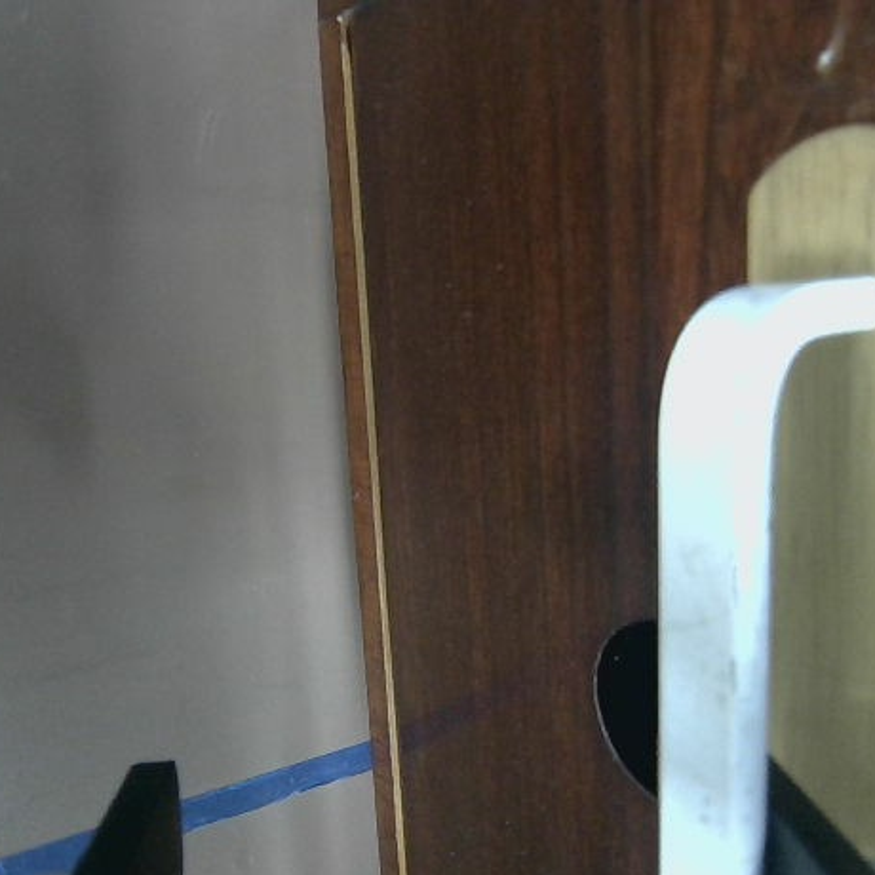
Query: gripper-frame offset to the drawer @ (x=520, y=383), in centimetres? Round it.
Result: right 2 centimetres; up 7 centimetres; forward 5 centimetres
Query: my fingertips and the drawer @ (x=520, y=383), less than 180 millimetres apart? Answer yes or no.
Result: yes
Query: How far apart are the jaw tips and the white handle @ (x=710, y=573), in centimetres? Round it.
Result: 7 centimetres
